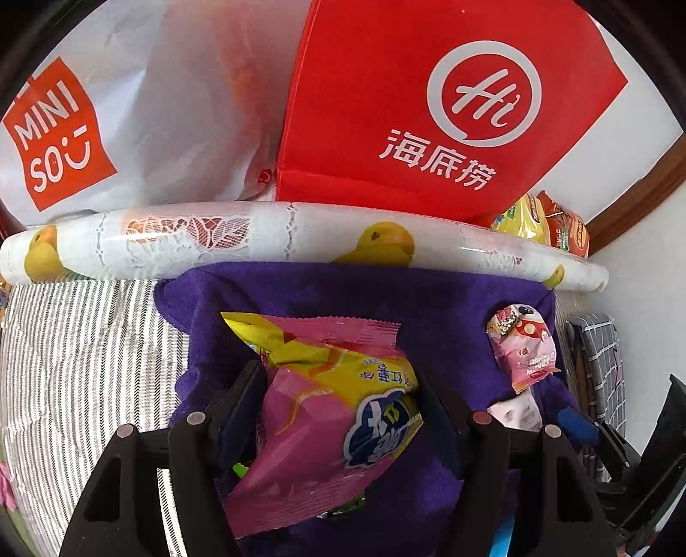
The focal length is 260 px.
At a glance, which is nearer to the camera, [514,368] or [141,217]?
[141,217]

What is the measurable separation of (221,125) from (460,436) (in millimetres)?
192

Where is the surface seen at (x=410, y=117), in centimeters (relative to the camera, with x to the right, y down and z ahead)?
(4.4, -11.0, 12.8)

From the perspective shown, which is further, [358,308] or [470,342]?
[470,342]

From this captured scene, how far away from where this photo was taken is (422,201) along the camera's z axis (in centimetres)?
19.9

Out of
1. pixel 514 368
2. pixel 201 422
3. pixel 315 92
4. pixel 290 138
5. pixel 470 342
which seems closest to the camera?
pixel 201 422

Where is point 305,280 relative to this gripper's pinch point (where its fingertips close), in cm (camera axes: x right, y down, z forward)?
(-1.9, -4.5, 2.9)

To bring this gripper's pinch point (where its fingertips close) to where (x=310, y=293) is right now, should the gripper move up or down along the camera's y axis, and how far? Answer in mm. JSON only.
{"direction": "up", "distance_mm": 38}

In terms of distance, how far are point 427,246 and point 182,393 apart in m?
0.168

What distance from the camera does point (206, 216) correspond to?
0.127m

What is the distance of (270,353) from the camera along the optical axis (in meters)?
0.099

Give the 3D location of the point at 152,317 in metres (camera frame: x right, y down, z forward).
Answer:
(-0.128, 0.014, 0.149)

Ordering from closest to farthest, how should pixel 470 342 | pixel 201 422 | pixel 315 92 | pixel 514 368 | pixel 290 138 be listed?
pixel 201 422
pixel 315 92
pixel 290 138
pixel 514 368
pixel 470 342

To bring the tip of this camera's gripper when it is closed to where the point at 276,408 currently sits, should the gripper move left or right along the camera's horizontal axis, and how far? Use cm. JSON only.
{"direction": "left", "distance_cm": 2.0}

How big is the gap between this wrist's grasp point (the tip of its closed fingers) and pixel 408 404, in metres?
0.047

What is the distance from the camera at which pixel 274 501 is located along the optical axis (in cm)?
6.7

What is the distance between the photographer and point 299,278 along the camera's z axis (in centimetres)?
15.8

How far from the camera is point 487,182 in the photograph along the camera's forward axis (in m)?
0.176

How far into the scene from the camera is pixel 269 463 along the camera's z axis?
0.216 feet

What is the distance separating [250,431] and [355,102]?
0.170m

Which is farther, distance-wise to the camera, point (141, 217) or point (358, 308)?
point (358, 308)

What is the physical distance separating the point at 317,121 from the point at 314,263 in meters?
0.088

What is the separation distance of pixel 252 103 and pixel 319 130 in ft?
0.182

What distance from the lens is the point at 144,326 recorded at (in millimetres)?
145

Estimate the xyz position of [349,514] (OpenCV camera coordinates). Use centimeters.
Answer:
(0.7, 14.0, 12.7)

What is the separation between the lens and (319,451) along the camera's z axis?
71 mm

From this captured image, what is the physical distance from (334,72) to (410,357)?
191 millimetres
